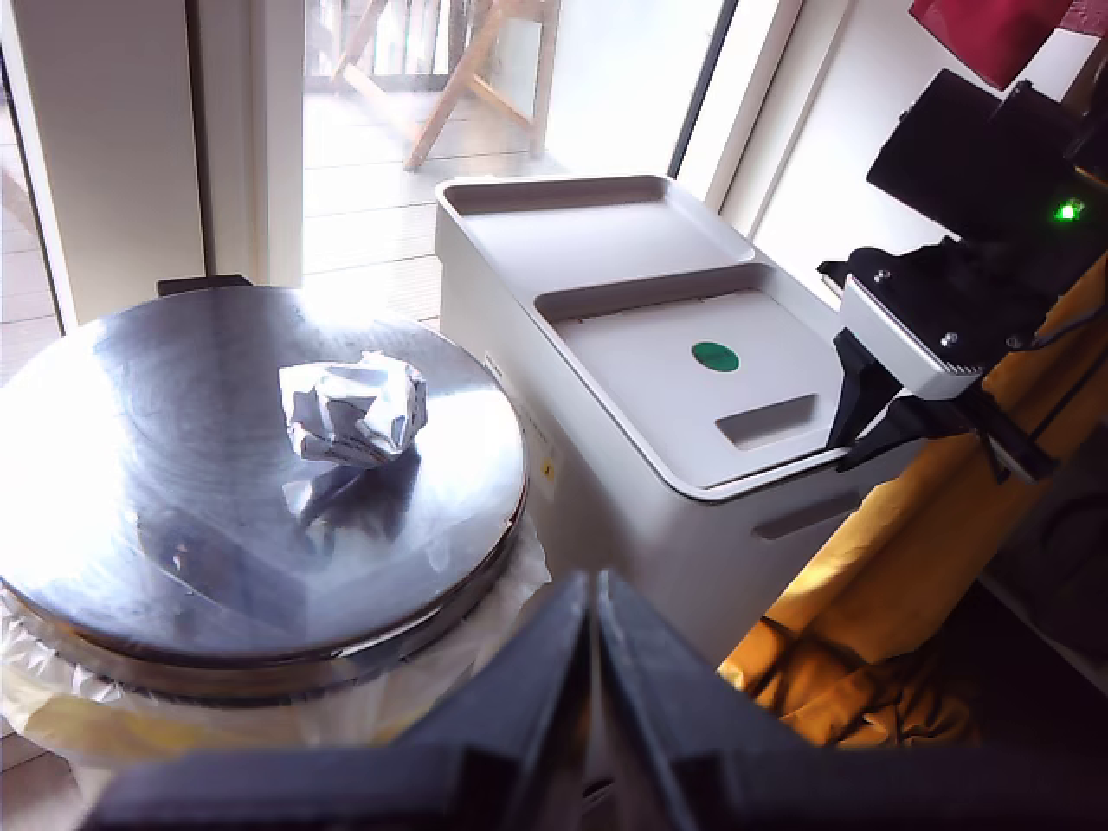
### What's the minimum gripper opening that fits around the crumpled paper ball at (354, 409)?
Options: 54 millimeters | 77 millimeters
77 millimeters

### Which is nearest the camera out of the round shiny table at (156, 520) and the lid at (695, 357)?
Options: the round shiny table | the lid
the round shiny table

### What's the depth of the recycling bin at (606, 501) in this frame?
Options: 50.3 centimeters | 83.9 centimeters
50.3 centimeters

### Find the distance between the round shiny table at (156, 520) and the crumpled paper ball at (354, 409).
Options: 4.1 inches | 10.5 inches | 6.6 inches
4.1 inches

